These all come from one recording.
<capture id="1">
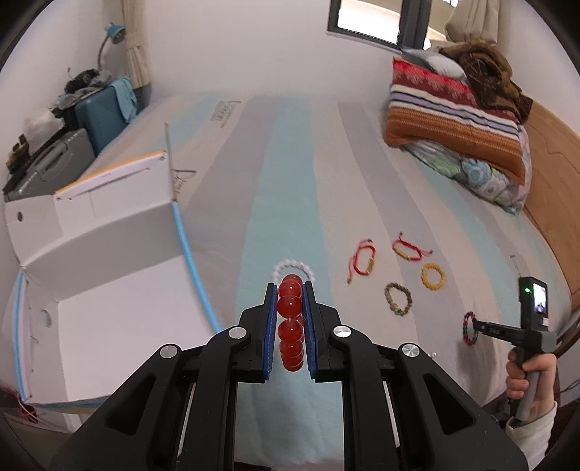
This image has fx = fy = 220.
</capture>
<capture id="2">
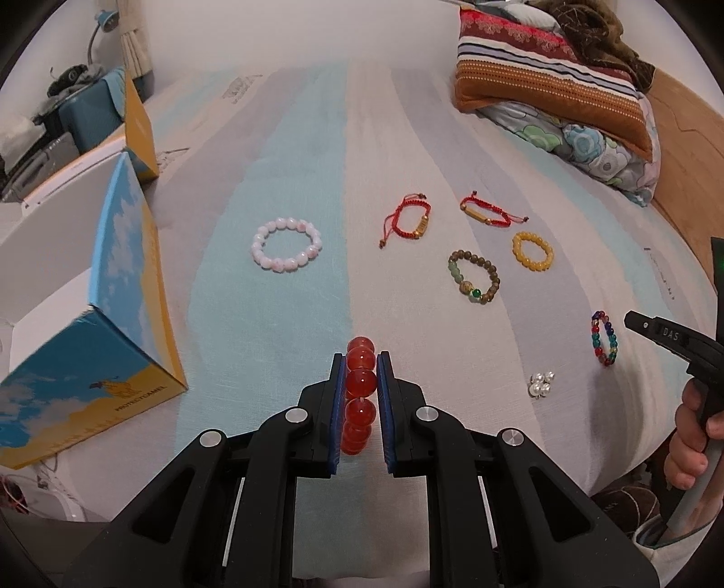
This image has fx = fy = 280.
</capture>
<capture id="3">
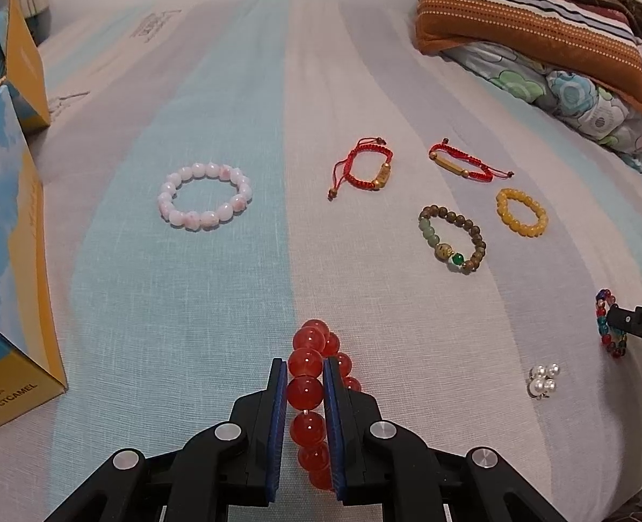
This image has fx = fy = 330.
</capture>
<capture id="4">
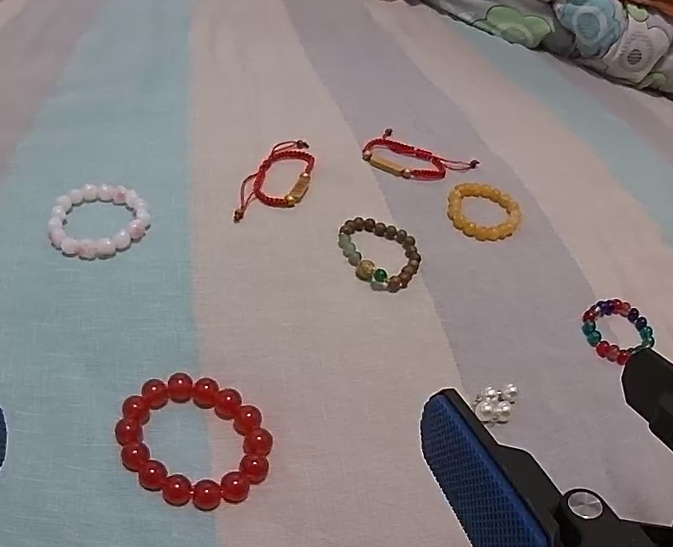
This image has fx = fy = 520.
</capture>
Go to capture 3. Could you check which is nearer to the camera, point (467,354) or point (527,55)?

Pretty sure it's point (467,354).

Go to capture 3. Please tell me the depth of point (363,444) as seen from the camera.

Roughly 7.1 centimetres from the viewpoint.

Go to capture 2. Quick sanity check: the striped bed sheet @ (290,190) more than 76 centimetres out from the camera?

Nope

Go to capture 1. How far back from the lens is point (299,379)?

The camera is 25.8 centimetres from point (299,379).

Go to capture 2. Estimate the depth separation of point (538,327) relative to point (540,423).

Depth difference is 5.4 centimetres.

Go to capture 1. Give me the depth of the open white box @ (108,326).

I'd say 25.4 centimetres.

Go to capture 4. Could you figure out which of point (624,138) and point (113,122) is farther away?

Point (624,138) is the farther one.

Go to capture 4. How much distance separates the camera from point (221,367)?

Close to 26.4 centimetres.

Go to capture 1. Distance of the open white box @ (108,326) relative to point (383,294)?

I'd say 47.0 centimetres.

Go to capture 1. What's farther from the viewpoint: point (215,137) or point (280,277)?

Probably point (215,137).

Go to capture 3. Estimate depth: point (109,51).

Its depth is about 54.6 centimetres.

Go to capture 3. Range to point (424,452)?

Point (424,452) sits about 6.4 centimetres away.

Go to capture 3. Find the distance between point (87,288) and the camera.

Roughly 17.4 centimetres from the viewpoint.

